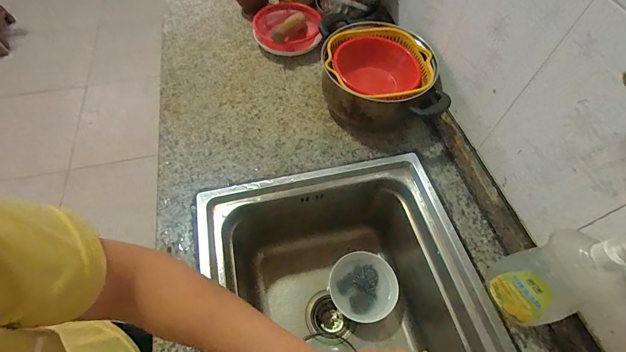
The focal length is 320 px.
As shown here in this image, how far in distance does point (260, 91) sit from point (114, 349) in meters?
0.57

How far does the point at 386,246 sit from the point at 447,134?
30.1cm

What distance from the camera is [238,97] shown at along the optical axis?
762 millimetres

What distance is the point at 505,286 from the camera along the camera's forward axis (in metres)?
0.47

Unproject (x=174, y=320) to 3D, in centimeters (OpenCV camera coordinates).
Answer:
(-12.8, 13.3, 29.4)

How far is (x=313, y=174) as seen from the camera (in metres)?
0.64

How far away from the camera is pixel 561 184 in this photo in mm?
454

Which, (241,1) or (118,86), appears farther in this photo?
(118,86)

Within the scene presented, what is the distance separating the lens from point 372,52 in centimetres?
71.3

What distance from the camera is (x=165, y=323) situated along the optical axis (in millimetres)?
294

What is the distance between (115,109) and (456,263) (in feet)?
6.76

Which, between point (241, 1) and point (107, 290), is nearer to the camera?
point (107, 290)

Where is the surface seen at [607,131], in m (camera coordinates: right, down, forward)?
(0.349, -0.052, 0.378)

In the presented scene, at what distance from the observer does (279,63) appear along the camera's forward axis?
2.706 feet

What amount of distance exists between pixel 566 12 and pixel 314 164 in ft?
1.45

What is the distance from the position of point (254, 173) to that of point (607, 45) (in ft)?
1.80

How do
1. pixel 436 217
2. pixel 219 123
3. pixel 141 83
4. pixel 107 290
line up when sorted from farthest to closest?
pixel 141 83, pixel 219 123, pixel 436 217, pixel 107 290

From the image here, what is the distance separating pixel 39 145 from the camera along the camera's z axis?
6.235 ft

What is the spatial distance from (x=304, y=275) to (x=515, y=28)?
63.1 centimetres

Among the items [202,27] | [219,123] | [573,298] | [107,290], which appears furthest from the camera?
[202,27]

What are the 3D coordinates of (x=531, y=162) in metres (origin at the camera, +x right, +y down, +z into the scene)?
(0.339, -0.021, 0.496)

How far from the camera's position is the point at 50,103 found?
6.235 ft

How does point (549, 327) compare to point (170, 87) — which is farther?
point (170, 87)
